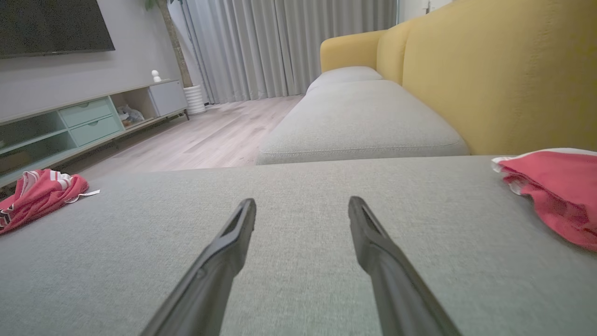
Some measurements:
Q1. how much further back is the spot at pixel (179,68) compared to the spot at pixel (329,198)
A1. That's about 272.0 centimetres.

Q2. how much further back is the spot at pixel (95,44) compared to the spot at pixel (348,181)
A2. That's about 172.1 centimetres.

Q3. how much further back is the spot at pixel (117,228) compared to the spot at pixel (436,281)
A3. That's about 12.6 centimetres.

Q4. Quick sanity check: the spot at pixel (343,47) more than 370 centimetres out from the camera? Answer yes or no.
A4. No

